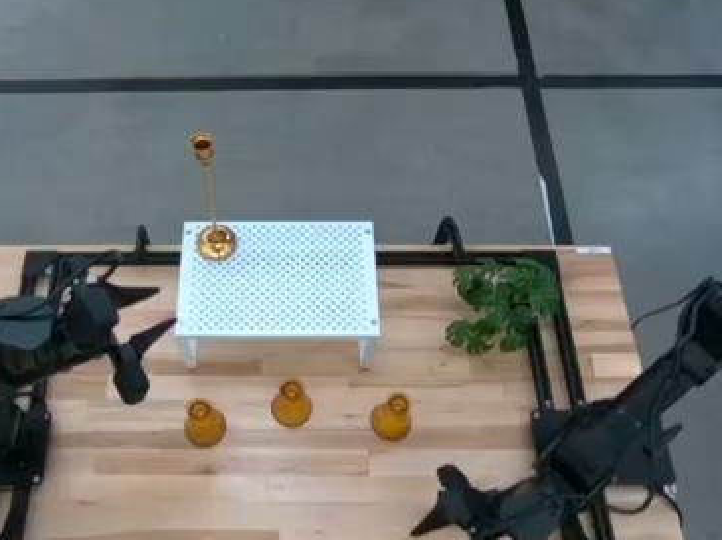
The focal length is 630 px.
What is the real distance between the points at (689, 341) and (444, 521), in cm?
39.3
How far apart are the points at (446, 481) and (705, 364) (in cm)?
35.1
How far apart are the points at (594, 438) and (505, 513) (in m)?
0.146
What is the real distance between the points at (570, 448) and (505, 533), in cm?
14.1
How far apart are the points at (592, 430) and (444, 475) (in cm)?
21.0
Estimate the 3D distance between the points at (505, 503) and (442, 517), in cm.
10.3
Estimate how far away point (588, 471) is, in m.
0.779
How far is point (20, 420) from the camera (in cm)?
94.3
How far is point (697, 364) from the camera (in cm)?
69.8
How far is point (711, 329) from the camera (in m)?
0.736
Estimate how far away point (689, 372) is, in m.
0.705
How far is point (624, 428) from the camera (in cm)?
75.5
